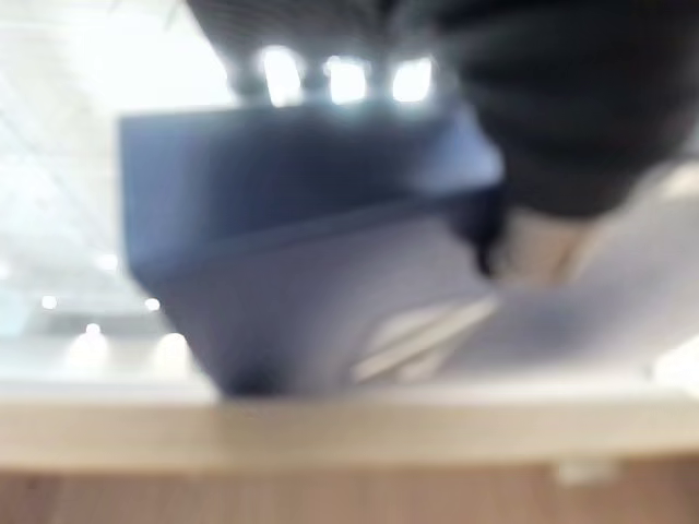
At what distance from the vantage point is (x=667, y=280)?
120 mm

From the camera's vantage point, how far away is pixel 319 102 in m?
0.098

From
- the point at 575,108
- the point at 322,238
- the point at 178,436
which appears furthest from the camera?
the point at 178,436

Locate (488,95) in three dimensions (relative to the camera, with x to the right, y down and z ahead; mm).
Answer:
(21, -30, 54)

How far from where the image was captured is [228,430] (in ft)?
0.428

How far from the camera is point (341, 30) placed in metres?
0.080

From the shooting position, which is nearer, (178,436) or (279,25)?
(279,25)

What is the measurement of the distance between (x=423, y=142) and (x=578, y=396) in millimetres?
127

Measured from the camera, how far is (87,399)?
13.5 cm

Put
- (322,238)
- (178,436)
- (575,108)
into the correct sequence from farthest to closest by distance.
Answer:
(178,436)
(322,238)
(575,108)

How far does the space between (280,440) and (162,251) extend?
8.7cm

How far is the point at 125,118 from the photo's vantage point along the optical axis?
9.6 cm

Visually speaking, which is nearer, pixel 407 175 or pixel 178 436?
pixel 407 175

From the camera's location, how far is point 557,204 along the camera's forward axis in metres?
0.066

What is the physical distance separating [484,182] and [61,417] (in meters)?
0.169

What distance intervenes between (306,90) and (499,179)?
0.061 meters

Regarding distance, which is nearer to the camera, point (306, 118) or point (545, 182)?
point (545, 182)

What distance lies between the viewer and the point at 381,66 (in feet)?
0.300

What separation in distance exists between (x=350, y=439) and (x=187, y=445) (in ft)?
0.199

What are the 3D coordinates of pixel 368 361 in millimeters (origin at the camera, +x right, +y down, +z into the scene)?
(5, 31, 130)

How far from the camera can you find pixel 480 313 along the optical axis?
11.8cm

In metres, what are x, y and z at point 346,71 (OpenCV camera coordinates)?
(-0.003, -0.056, 0.091)

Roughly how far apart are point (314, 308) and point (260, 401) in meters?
0.059
